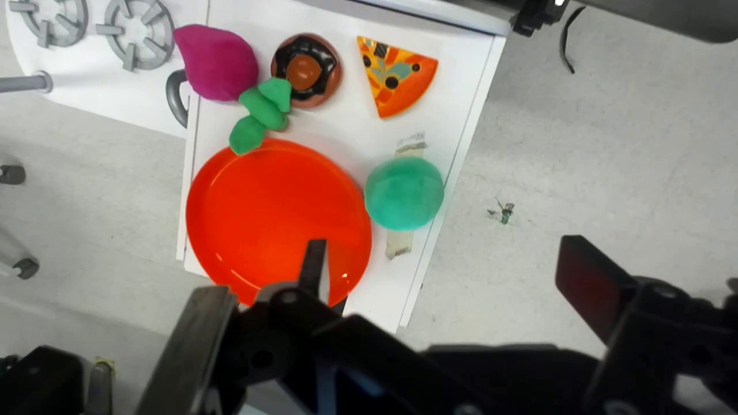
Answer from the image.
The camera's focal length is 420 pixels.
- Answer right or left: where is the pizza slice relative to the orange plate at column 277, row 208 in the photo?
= right
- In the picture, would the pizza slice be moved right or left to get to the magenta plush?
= left
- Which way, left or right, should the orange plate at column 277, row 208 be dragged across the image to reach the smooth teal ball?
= right
